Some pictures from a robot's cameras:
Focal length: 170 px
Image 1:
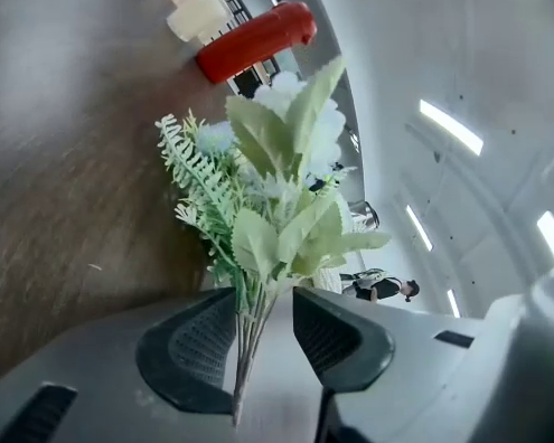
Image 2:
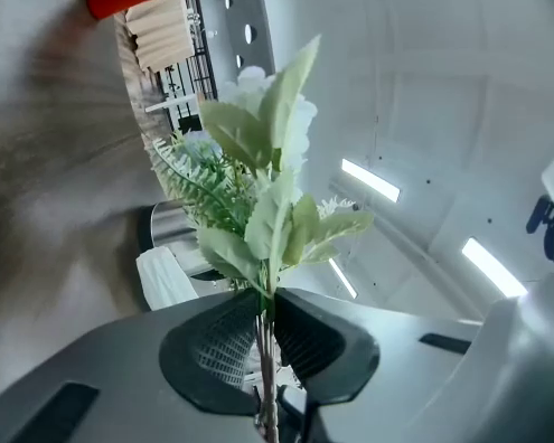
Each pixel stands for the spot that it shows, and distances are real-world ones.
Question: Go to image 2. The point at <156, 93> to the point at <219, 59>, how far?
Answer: 5.18 m

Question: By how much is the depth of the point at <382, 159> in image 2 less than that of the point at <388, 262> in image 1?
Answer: 1.51 m

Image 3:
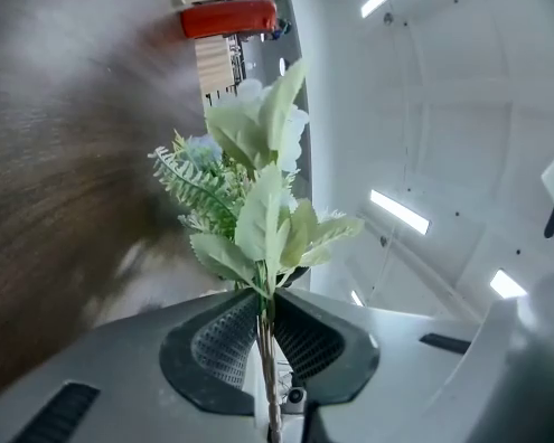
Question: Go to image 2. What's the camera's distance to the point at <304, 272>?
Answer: 5.24 m

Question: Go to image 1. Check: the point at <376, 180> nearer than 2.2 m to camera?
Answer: No

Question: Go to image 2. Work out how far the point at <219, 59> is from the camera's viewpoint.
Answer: 4.57 m

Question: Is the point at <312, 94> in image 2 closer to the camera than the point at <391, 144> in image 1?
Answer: Yes

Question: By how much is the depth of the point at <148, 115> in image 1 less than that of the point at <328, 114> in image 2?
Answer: 2.91 m

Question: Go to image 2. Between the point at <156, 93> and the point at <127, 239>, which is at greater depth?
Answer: The point at <156, 93>

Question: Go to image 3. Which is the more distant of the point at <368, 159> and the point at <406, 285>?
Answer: The point at <368, 159>

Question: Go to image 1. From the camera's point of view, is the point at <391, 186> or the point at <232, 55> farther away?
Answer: The point at <391, 186>

